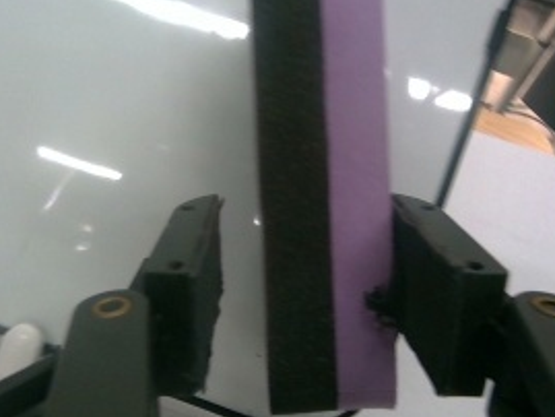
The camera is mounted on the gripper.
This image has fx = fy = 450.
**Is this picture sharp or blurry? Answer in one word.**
Blurry

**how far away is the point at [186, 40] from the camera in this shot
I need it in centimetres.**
13.9

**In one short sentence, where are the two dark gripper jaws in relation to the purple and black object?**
The jaws are on either side of the purple and black object.

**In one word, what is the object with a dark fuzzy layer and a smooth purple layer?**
Eraser

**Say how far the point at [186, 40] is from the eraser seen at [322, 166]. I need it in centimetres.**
7.9

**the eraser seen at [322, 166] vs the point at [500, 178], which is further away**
point at [500, 178]

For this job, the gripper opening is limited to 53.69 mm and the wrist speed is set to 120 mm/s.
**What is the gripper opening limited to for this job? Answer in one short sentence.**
The gripper opening is limited to 53.69 mm.

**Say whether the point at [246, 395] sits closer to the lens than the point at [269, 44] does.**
no

